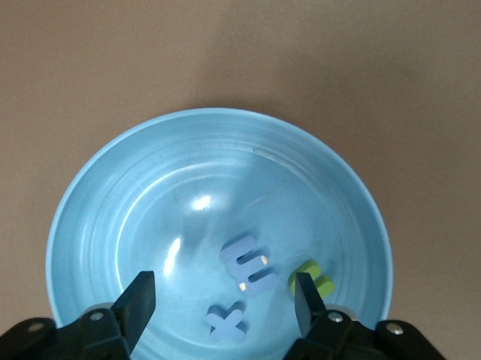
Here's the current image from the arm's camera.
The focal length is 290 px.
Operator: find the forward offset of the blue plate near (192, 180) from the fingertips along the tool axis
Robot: Around 2.2 centimetres forward.
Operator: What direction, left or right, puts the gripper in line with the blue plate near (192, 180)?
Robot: It's left for the blue plate near (192, 180).
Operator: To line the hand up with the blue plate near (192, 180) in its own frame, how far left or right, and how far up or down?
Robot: Shift 2.1 centimetres left and 6.2 centimetres up.
